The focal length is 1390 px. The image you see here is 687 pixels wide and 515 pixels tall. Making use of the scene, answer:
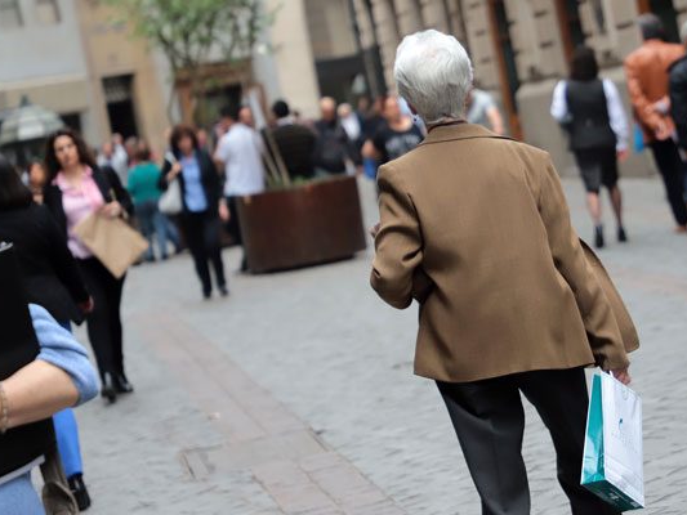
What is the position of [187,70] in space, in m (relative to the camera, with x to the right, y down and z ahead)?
(-3.96, -4.76, 35.24)

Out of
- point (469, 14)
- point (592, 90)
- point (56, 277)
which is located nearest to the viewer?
point (56, 277)

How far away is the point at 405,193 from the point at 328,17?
41484mm

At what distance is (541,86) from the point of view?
72.0ft

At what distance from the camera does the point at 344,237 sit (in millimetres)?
15540

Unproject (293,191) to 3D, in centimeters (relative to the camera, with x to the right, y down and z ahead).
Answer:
(-56, -74, 1542)

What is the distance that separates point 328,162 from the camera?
17.3 meters

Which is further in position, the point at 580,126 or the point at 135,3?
the point at 135,3

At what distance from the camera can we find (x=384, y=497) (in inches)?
223

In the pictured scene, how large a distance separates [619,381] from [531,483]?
193cm

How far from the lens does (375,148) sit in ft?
44.8

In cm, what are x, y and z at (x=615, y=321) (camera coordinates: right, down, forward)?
(72, 17, 371)

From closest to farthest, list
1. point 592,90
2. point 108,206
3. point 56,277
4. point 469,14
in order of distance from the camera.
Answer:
1. point 56,277
2. point 108,206
3. point 592,90
4. point 469,14

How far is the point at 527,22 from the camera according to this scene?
22173 millimetres

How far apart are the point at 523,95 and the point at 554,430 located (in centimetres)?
1929

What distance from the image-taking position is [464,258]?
11.7 feet

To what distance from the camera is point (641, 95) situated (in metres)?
12.5

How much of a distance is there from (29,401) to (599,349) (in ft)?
4.99

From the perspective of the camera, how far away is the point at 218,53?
38.7m

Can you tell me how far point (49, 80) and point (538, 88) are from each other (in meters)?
18.7

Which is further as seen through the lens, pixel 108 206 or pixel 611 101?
pixel 611 101

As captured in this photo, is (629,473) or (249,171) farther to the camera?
(249,171)

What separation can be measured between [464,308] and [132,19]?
31450mm
